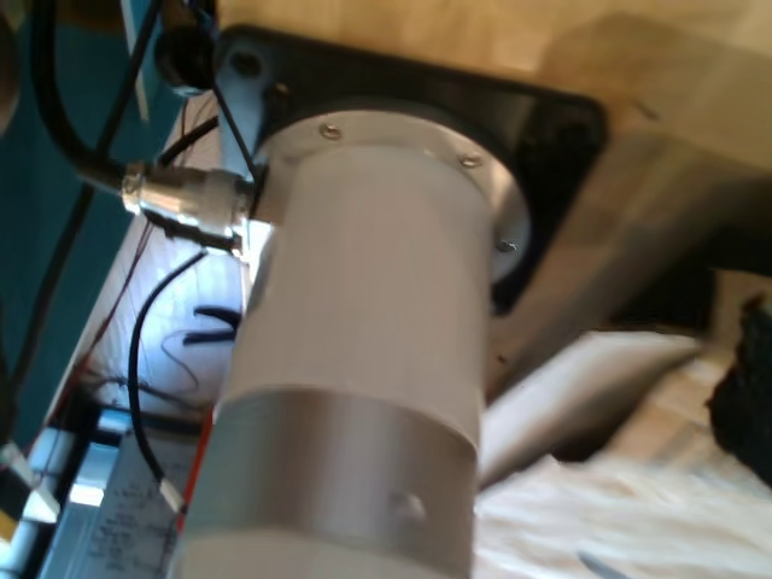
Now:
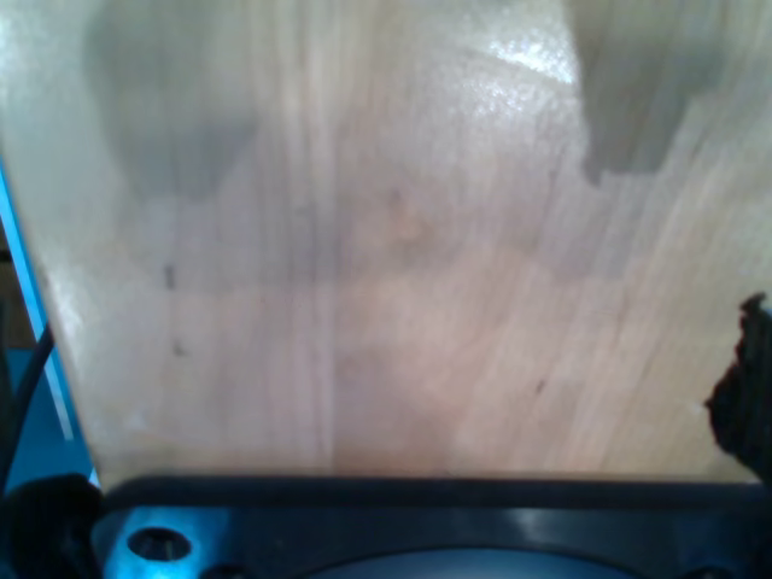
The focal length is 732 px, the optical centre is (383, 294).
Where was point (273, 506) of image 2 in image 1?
[305, 51]
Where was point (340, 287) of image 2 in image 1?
out of view
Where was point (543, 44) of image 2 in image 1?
out of view
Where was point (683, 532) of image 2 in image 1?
[514, 110]
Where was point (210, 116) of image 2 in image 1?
out of view
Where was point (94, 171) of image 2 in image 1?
out of view
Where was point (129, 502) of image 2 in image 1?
[234, 35]
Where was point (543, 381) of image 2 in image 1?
[449, 1]
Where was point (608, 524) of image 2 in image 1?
[475, 97]
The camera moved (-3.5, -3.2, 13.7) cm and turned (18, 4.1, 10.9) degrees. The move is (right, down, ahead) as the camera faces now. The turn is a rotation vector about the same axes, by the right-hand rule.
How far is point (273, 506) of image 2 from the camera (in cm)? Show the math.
Same point in image 1: (305, 51)
Lens distortion: small
Corrected for the turn = (305, 51) rotated by (-18, -4.1, -10.9) degrees = (235, 310)
Shift in y = 310 - 506 = -196 px
Pixels from centre = 310 - 294 = 16 px
Depth = (focal length · move down - pixels from centre · move ahead) / shift = (732 · (-3.2) - 16 · 13.7) / (-196) = (-2342.4 - 219.2) / (-196) = -2561.6 / (-196) = 13.1 cm
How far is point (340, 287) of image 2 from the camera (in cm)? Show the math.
Same point in image 1: out of view, so can't triangulate
Estimated depth ≈ 11.0 cm
